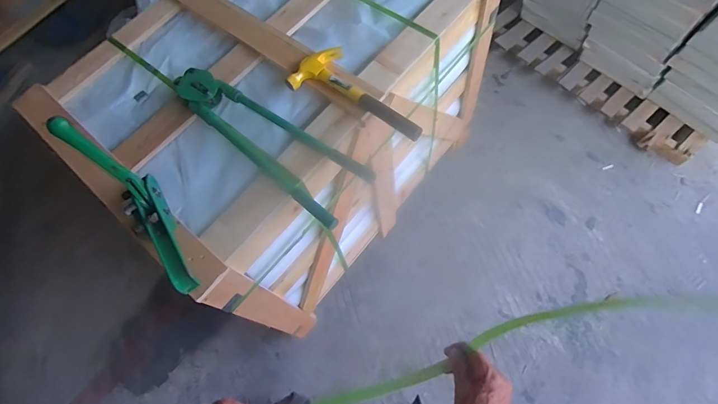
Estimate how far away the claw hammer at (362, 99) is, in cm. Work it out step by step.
Edge pixels: (289, 75), (422, 131)
Real span parallel to the image plane ≈ 30.7 cm
Span in pixels = √((422 - 289)² + (131 - 75)²) = 144 px
Focal length ≈ 390 px
Distance from the camera = focal length × real span / span in pixels = 390 × 30.7 / 144 = 83.1 cm
